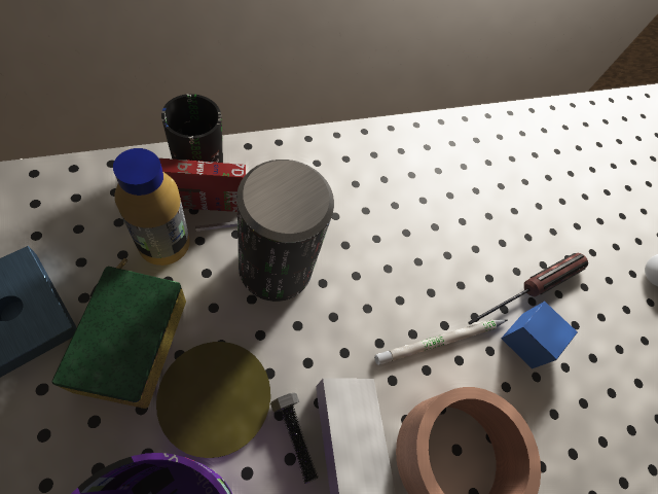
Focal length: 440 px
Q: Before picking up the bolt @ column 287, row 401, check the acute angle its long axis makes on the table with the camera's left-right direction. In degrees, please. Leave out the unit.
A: 68
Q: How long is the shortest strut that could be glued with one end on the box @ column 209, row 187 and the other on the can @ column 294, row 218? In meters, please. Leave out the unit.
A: 0.032
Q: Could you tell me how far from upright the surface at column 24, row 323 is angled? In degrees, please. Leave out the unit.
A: 90
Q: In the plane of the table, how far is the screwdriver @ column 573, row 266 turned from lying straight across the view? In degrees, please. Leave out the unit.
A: 29
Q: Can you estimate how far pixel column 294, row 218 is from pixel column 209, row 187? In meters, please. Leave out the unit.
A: 0.130
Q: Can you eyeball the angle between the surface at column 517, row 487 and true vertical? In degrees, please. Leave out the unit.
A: 0
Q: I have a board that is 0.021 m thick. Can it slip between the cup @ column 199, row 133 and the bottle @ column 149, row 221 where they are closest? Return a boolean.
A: True
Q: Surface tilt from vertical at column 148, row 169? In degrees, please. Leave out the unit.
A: 90
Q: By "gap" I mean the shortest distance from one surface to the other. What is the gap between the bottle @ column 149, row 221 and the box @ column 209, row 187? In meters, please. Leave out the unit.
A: 0.014
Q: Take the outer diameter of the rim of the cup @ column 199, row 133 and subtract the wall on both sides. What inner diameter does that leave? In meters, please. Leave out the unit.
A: 0.044
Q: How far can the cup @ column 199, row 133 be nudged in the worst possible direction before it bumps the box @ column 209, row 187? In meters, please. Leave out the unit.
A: 0.009
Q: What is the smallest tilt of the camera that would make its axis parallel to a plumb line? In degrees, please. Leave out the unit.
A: 28
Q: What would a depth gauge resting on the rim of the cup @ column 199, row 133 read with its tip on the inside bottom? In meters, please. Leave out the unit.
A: 0.069
